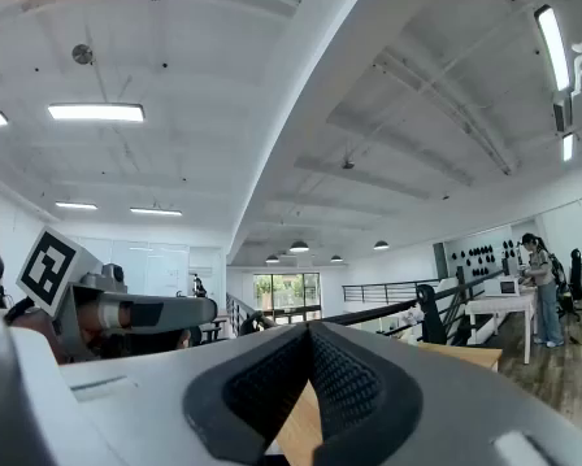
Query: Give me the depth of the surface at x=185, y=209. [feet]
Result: 19
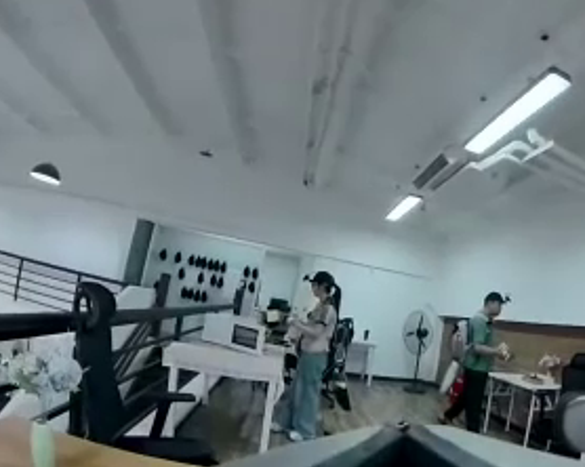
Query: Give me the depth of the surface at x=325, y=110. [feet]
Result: 12
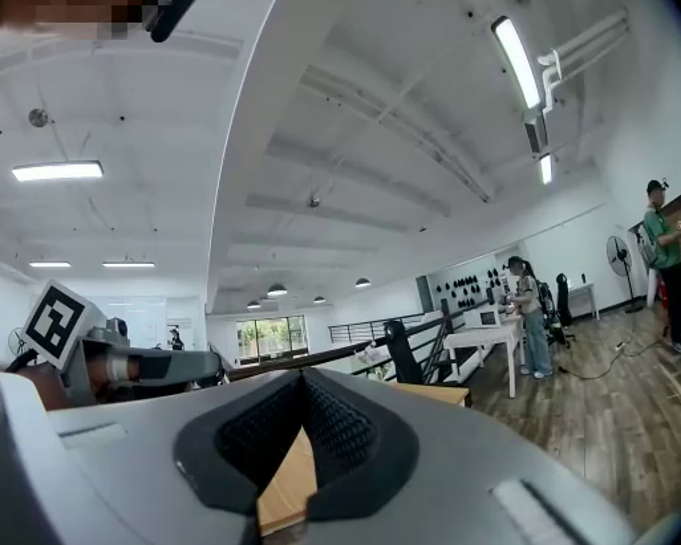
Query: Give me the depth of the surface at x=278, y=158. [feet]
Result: 9
